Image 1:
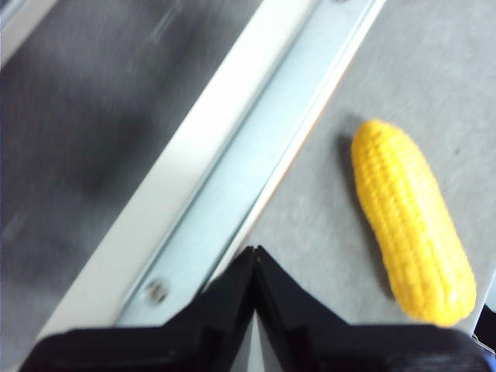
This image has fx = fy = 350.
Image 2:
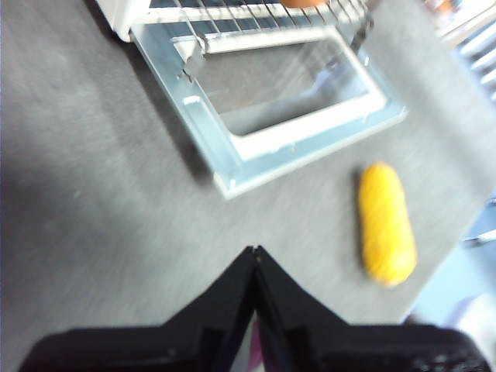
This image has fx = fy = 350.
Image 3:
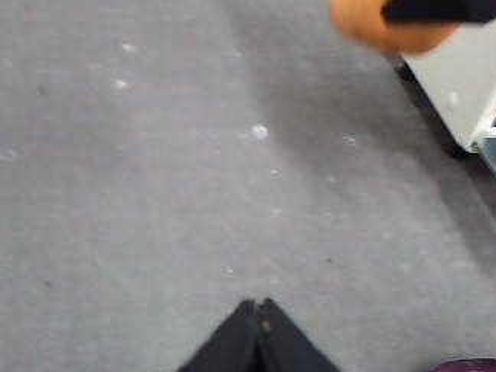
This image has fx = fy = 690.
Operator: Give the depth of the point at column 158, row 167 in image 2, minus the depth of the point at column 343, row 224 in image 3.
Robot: -11.8 inches
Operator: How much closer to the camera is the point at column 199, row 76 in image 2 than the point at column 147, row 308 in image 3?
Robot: 5.4 inches
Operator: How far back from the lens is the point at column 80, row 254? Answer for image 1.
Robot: Approximately 7.8 inches
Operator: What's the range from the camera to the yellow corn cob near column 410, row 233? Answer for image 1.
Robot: Approximately 8.3 inches
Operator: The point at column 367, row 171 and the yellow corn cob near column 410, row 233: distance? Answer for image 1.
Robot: Approximately 1.8 inches
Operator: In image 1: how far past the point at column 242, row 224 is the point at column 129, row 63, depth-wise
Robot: Approximately 3.9 inches
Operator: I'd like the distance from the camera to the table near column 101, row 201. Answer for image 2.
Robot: Approximately 10.3 inches
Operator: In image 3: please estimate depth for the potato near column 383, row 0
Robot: Approximately 18.9 inches
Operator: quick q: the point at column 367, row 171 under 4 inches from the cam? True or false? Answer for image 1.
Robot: False
